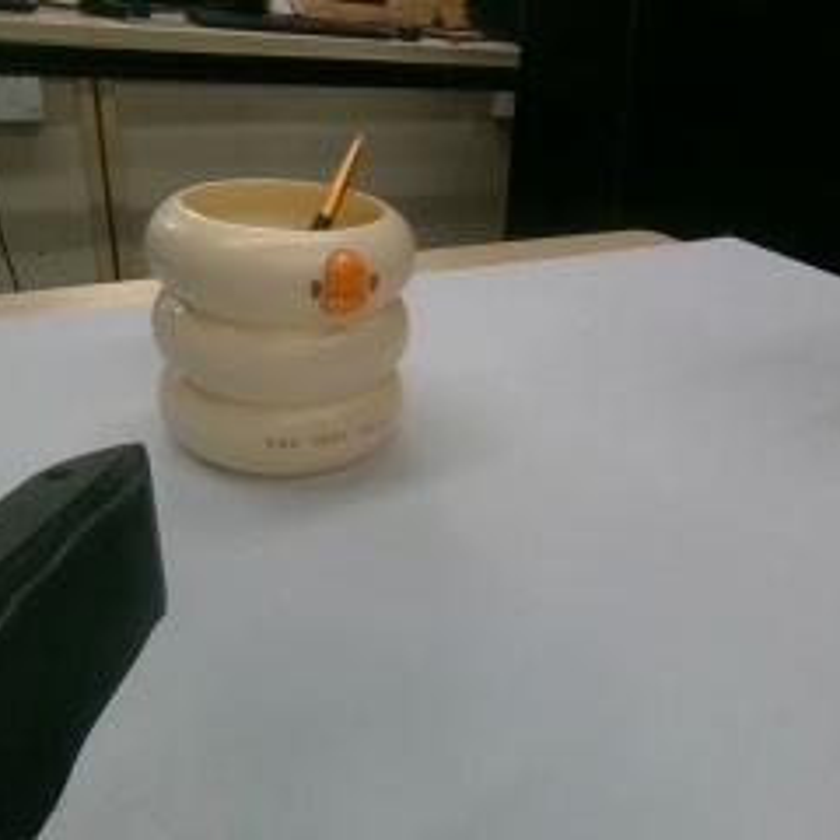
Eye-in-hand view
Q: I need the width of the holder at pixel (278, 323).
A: About 9.4 centimetres.
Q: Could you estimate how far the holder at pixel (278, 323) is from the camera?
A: It's roughly 26.9 centimetres from the lens.
